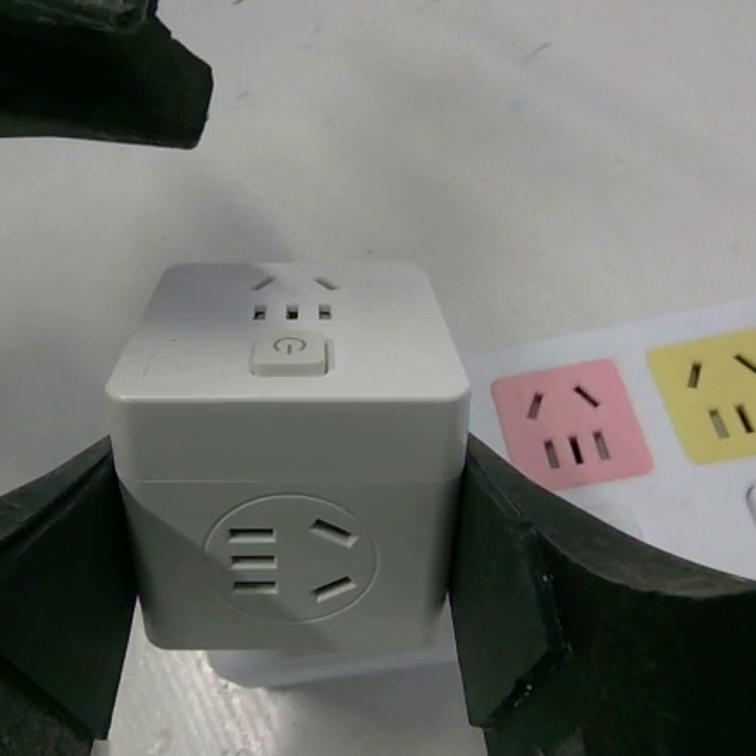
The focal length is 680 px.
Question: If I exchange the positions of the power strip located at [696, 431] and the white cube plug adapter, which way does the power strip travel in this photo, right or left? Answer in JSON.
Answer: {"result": "left"}

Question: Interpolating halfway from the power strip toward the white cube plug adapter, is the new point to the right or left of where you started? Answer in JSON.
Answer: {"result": "left"}

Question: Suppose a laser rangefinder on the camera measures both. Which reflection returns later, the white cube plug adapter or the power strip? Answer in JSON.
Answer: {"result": "the power strip"}

